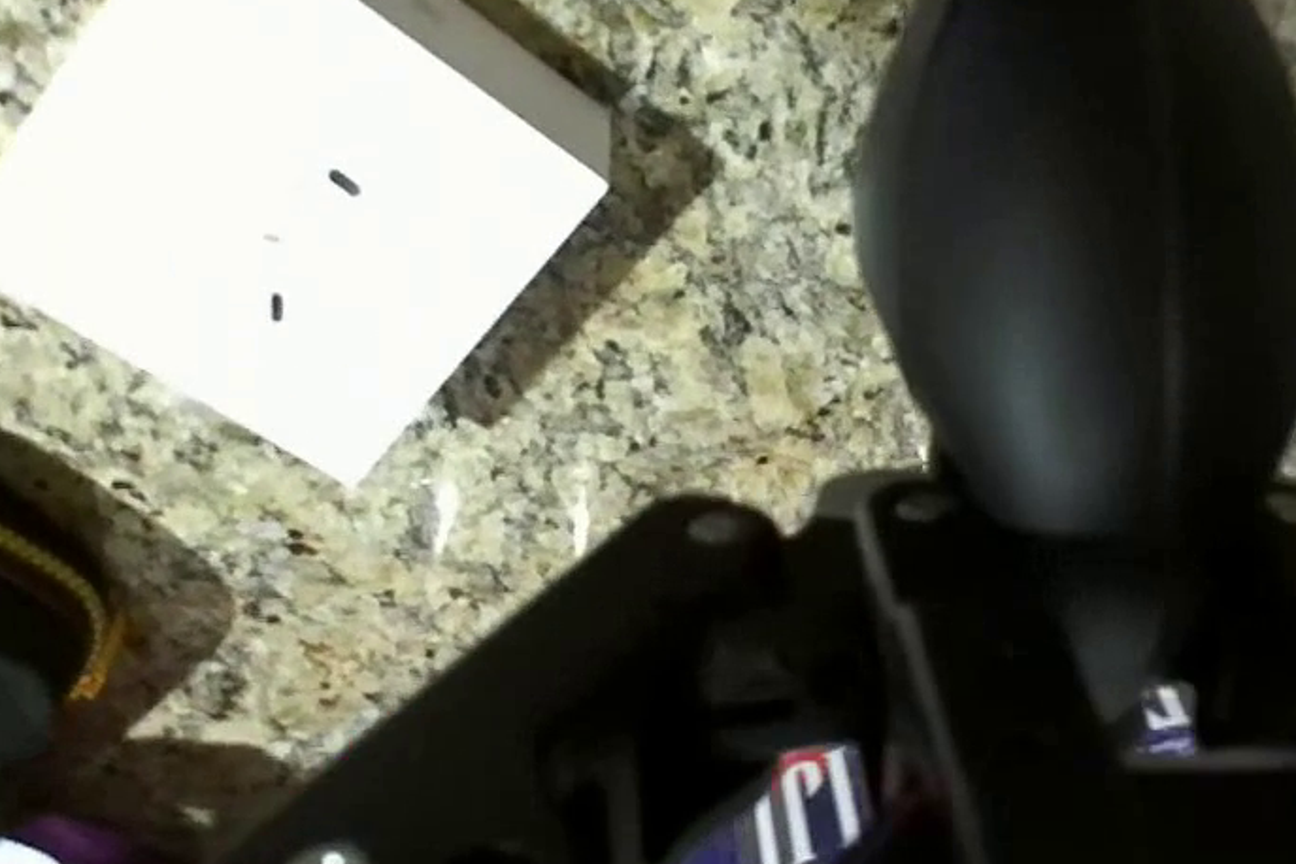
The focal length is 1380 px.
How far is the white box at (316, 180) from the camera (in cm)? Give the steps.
True size ≈ 10.0 cm
Endpoints: (85, 27), (508, 307)
Size in the image = √((508 - 85)² + (307 - 27)²) = 507 px
Distance from the camera = focal length · true size / size in the image = 1380 · 10.0 / 507 = 27.2 cm
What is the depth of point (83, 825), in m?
0.398
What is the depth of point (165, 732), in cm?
41.8
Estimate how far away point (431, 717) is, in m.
0.098
